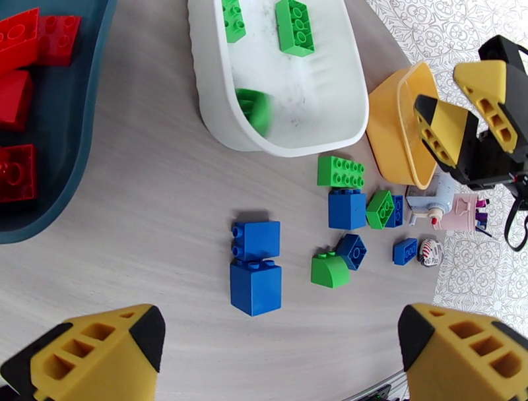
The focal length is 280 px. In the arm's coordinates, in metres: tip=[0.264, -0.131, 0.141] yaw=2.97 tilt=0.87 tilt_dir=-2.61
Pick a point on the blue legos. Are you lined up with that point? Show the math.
Blue legos: at (255, 287)
Spot straight below the gripper: (154, 264)
Offset right in the image ≈ 0.070 m
Offset up in the image ≈ -0.019 m
Image right, in the arm's axes = (cos(yaw), sin(yaw)) = (cos(2.97), sin(2.97)) = (-0.985, 0.171)
Image up, in the arm's axes = (-sin(yaw), cos(yaw)) = (-0.171, -0.985)
Move = offset right · image right + offset up · image up = 0.070 · (-0.985, 0.171) + (-0.019) · (-0.171, -0.985) = (-0.066, 0.031) m
Target = tip + move = (0.264, -0.131) + (-0.066, 0.031) = (0.198, -0.100) m
Length of the move = √((-0.066)² + 0.031²) = 0.073 m
Lined up (within 0.02 m)? 0.073 ≥ 0.02, so no
